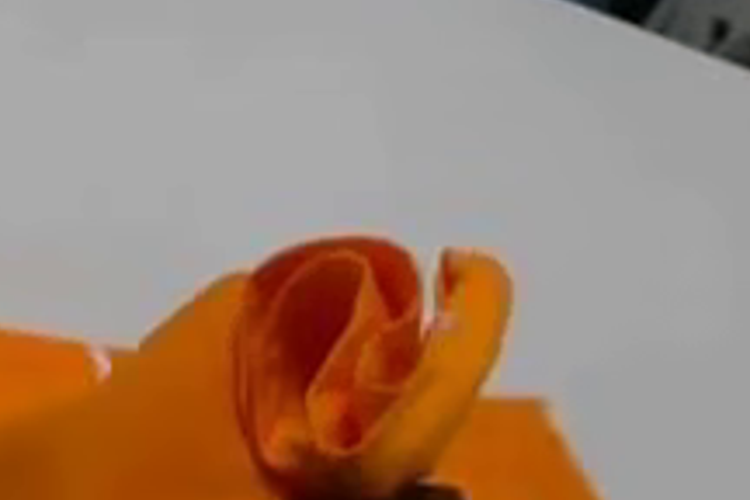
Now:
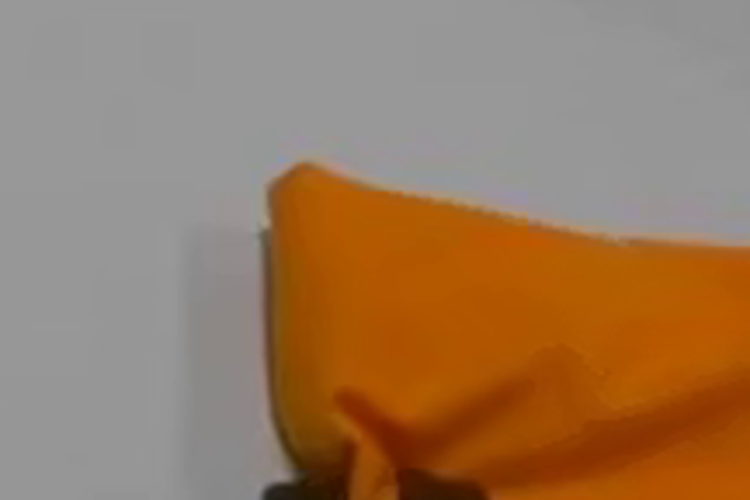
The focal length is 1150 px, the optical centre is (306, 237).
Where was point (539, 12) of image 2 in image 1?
[197, 100]
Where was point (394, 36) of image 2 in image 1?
[9, 115]
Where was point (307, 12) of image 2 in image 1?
out of view
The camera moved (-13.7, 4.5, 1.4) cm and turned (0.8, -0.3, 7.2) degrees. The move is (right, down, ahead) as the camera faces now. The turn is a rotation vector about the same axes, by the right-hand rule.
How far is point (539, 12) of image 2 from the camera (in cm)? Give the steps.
Same point in image 1: (197, 100)
Lens distortion: small
With the camera's turn undone = (197, 100) rotated by (-0.8, 0.3, -7.2) degrees = (188, 131)
Disparity in x = 188 - 539 = -351 px
Pixels from centre = 188 - 306 = -118 px
Depth = (focal length * move right - pixels from centre * move ahead) / disparity = (1150 * (-13.7) - (-118) * 1.4) / (-351) = (-15755 - (-165.2)) / (-351) = -15589.8 / (-351) = 44.4 cm
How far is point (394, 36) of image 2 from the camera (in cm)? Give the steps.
Same point in image 1: (9, 115)
Lens distortion: small
With the camera's turn undone = (9, 115) rotated by (-0.8, 0.3, -7.2) degrees = (4, 169)
Disparity in x = 4 - 394 = -390 px
Pixels from centre = 4 - 306 = -302 px
Depth = (focal length * move right - pixels from centre * move ahead) / disparity = (1150 * (-13.7) - (-302) * 1.4) / (-390) = (-15755 - (-422.8)) / (-390) = -15332.2 / (-390) = 39.3 cm
